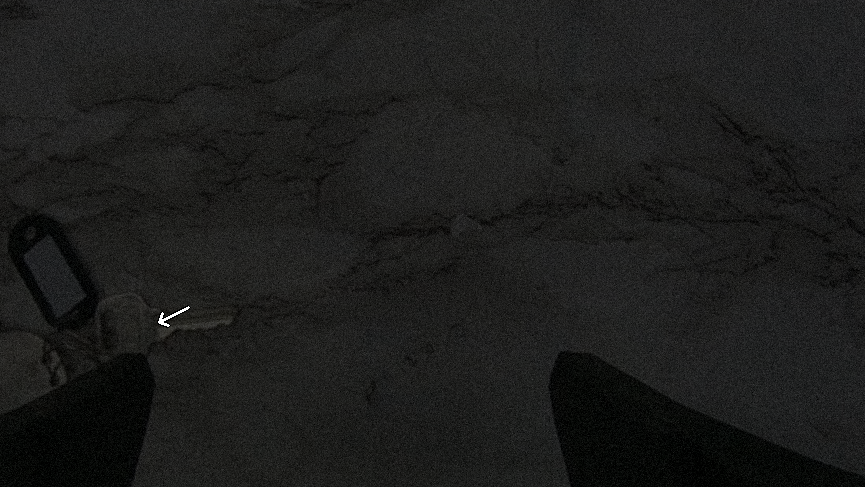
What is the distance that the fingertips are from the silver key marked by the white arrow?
~12.2 centimetres
